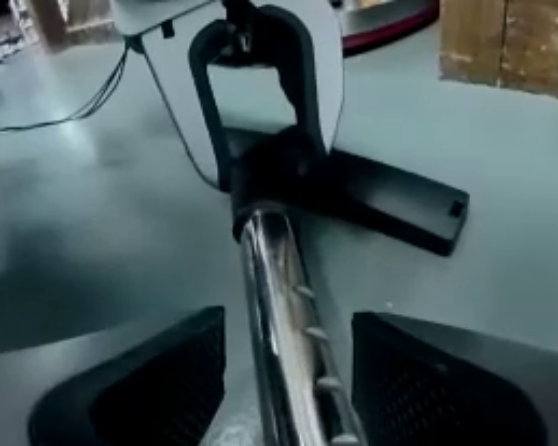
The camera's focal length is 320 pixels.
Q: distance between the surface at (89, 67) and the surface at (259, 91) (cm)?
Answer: approximately 69.9 cm
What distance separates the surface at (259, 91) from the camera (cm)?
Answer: approximately 42.9 cm
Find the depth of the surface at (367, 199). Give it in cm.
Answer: approximately 21.1 cm
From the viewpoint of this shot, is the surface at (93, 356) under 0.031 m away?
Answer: no
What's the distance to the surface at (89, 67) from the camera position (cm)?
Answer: approximately 80.1 cm
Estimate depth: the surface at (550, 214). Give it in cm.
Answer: approximately 19.7 cm
